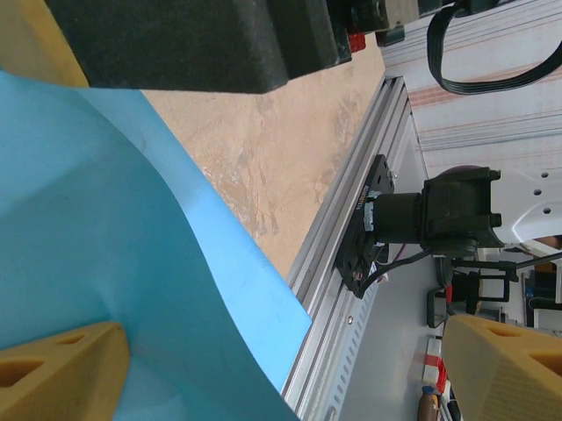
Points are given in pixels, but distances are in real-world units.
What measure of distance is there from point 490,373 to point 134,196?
0.329 feet

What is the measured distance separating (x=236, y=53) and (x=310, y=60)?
14 millimetres

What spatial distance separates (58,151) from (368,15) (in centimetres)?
8.3

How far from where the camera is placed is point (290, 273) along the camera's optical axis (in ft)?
1.00

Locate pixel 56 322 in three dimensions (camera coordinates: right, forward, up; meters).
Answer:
(-0.056, 0.087, -0.029)

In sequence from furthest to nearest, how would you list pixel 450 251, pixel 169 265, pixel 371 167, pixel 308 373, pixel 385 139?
pixel 385 139
pixel 371 167
pixel 450 251
pixel 308 373
pixel 169 265

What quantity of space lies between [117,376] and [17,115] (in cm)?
7.0

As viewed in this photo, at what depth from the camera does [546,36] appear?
0.49 m

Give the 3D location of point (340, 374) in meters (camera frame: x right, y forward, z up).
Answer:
(0.069, 0.373, -0.182)

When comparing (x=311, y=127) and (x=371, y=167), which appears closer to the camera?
(x=311, y=127)

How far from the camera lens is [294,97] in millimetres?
316

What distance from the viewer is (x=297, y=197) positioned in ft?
1.03

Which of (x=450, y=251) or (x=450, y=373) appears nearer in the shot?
(x=450, y=373)

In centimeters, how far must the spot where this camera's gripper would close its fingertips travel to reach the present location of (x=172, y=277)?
3.8

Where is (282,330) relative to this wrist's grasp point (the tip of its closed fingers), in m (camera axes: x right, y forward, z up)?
(0.001, 0.064, -0.022)

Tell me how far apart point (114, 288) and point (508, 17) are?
24.42 inches

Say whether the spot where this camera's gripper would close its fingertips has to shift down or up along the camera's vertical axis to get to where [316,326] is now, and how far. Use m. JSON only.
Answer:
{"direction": "down", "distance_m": 0.083}

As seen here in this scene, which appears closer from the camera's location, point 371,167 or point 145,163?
point 145,163

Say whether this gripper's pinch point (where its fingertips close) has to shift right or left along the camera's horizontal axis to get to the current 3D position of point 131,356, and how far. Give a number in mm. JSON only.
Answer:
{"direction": "left", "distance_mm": 44}

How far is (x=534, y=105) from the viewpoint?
1.822 ft

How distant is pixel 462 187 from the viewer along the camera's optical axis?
352mm

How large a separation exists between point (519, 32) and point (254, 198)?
1.652ft

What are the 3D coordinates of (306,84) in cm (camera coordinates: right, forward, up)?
(2.8, 33.3, 12.1)

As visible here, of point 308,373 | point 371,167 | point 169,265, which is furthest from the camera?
point 371,167

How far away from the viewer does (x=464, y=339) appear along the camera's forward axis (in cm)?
8.3

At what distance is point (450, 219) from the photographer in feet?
1.14

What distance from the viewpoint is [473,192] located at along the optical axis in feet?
1.12
